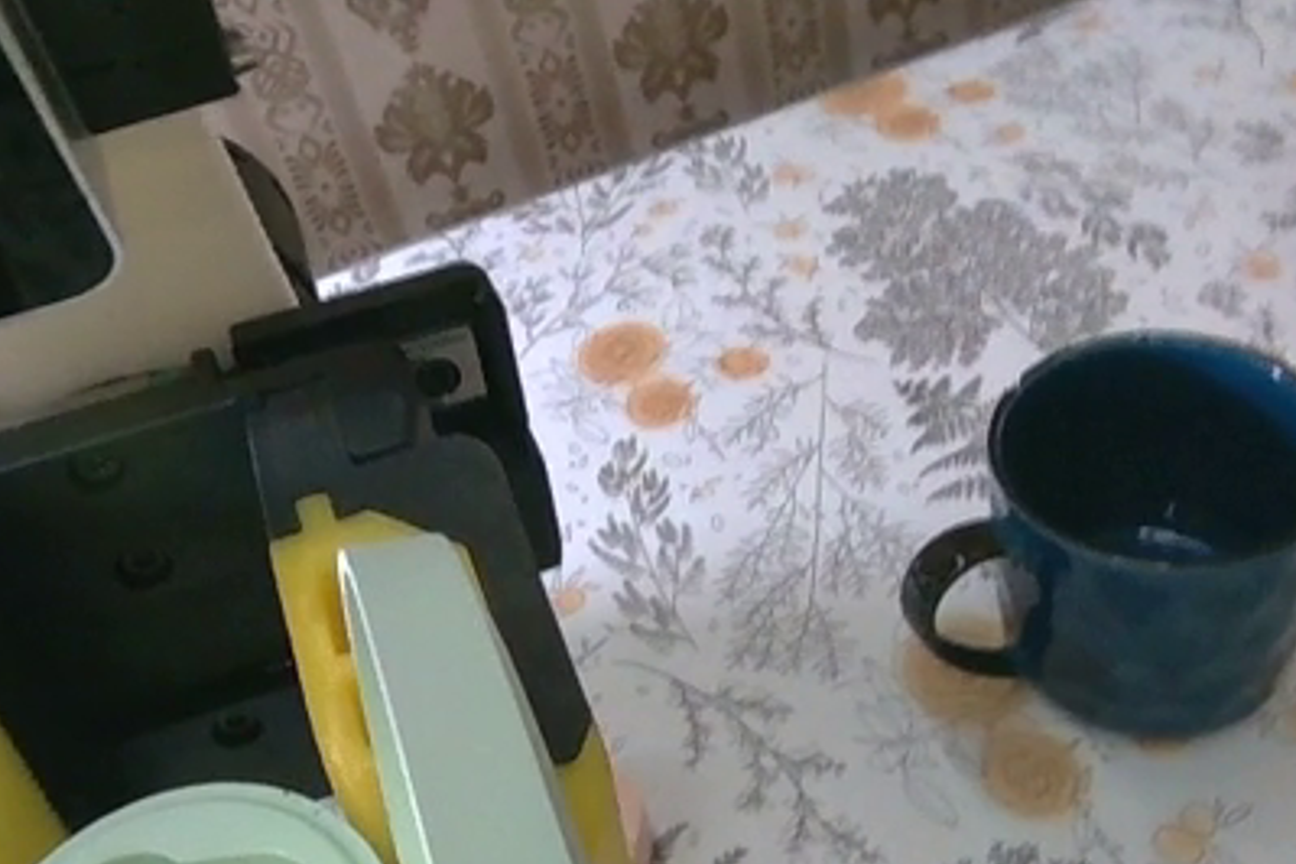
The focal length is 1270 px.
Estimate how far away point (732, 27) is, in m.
0.725
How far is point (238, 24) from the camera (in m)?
0.650
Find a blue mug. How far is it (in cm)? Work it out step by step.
Location: (1167, 466)
Edge pixels: (1062, 707), (1212, 340)
Span in pixels = sqrt((1212 - 1062)**2 + (707 - 340)**2) = 396 px
Actual span ~ 11.4 cm
Distance from the camera = focal length * actual span / span in pixels = 1270 * 11.4 / 396 = 36.6 cm
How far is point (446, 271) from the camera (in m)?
0.166
